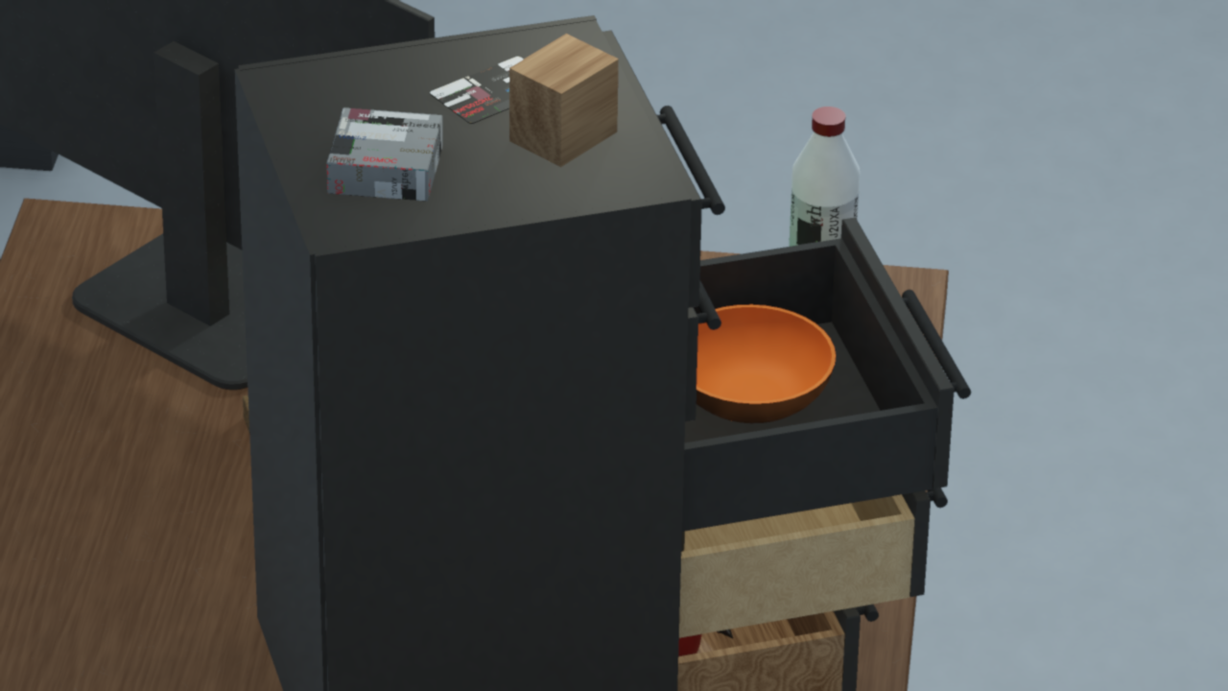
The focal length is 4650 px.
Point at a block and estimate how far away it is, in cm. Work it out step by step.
Pixel: (563, 100)
Edges: (564, 35), (564, 164)
Span in pixels = 164 − 35 = 129 px
Physical span ≈ 10.0 cm
Distance from the camera = focal length × physical span ÷ span in pixels = 4650 × 10.0 ÷ 129 = 360.5 cm
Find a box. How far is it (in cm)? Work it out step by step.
Pixel: (385, 154)
Edges: (331, 150), (438, 158)
Span in pixels = √((438 − 331)² + (158 − 150)²) = 107 px
Physical span ≈ 7.9 cm
Distance from the camera = focal length × physical span ÷ span in pixels = 4650 × 7.9 ÷ 107 = 343.3 cm
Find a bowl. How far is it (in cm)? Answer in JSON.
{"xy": [761, 364], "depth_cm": 379.3}
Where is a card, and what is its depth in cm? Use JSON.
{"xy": [479, 93], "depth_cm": 353.8}
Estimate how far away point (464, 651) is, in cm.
362.3
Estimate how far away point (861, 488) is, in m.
3.656
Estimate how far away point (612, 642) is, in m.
3.661
